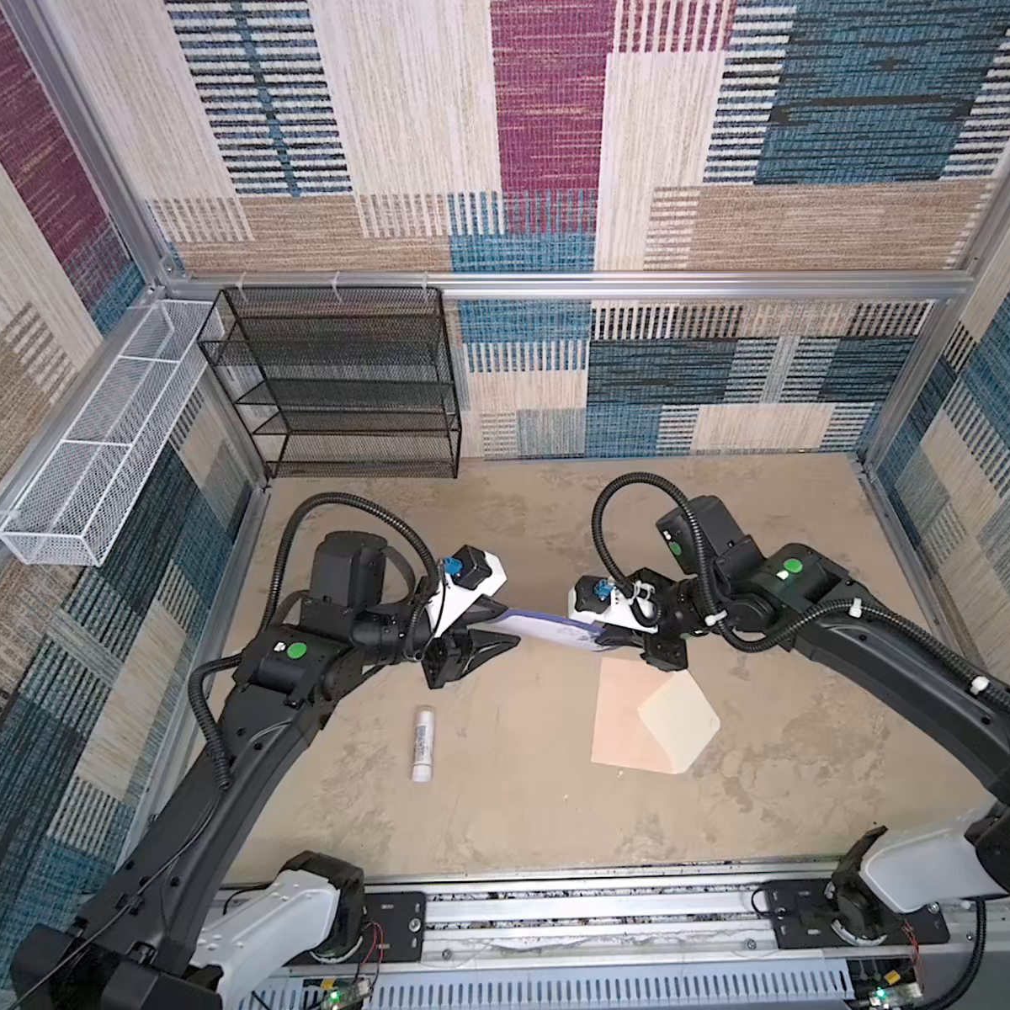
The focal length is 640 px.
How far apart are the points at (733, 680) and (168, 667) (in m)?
0.85
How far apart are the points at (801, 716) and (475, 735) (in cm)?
46.4
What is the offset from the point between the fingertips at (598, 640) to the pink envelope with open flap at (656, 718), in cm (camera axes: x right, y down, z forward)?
9.7, 14.1, 16.6
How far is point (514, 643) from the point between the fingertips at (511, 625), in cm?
2.4
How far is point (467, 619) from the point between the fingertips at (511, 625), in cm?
4.9
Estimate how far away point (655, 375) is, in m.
1.13
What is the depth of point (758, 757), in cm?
87.4
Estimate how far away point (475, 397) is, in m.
1.15
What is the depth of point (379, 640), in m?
0.60
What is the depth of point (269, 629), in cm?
54.0
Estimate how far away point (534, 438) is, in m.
1.23
